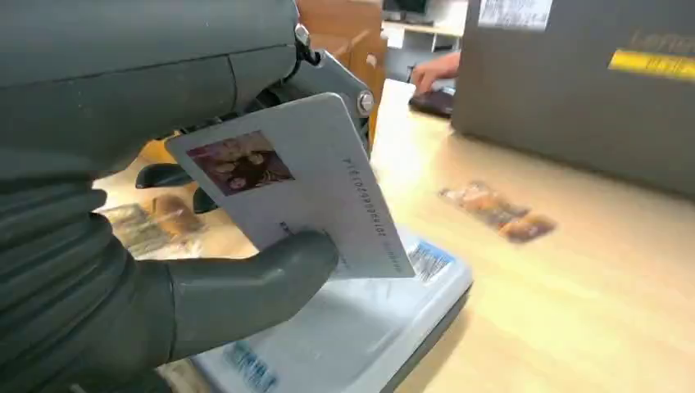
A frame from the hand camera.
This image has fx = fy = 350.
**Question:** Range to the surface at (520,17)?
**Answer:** The camera is 36.0cm from the surface at (520,17).

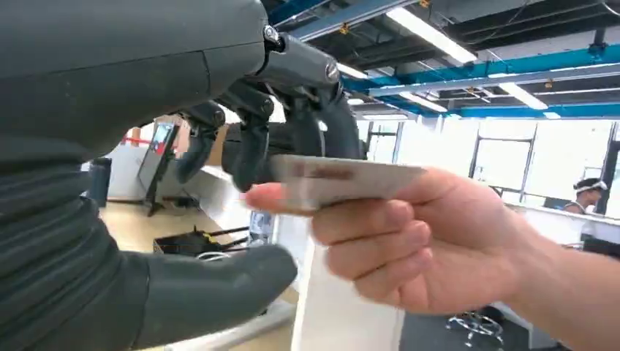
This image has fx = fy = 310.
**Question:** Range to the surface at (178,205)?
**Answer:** The camera is 138.3cm from the surface at (178,205).

